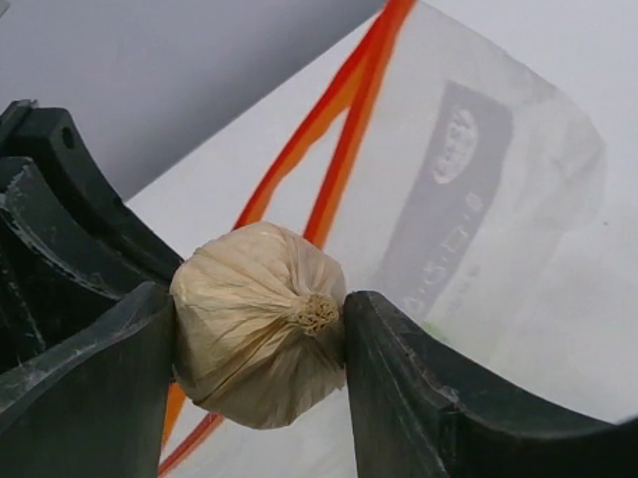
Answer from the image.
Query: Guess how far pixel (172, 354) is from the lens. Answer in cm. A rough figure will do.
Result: 13 cm.
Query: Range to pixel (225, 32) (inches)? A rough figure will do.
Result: Around 25 in.
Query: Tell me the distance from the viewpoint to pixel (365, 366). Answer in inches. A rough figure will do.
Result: The depth is 5 in.
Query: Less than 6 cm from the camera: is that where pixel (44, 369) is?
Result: No
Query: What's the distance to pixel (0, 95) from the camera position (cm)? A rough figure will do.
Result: About 54 cm from the camera.
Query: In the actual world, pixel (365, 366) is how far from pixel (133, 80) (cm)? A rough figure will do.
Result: That's roughly 56 cm.
